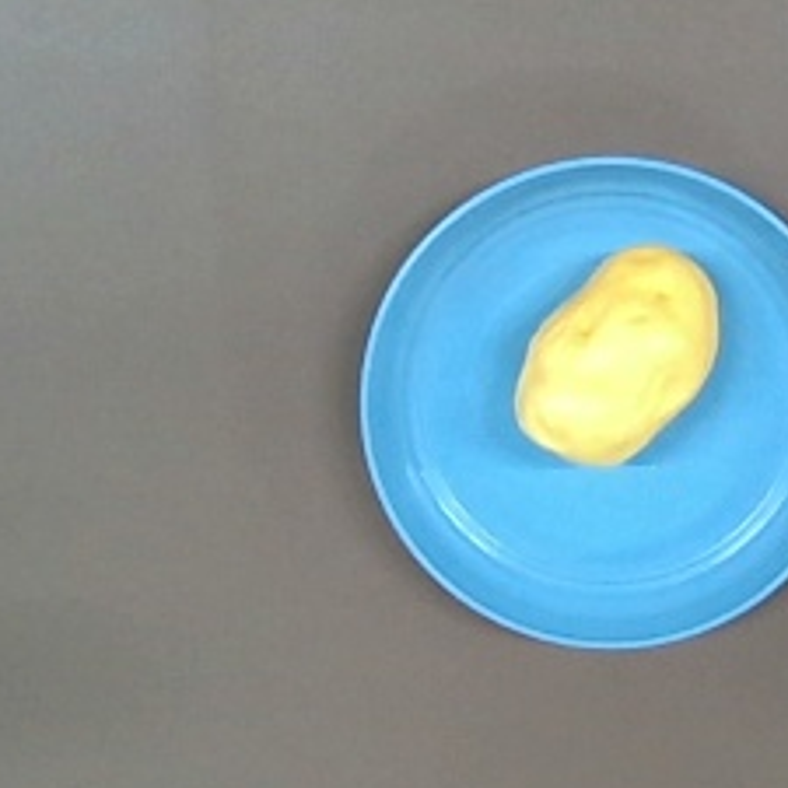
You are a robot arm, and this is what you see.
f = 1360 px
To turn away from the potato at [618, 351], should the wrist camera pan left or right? left
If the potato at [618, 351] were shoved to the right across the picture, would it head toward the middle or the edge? the edge
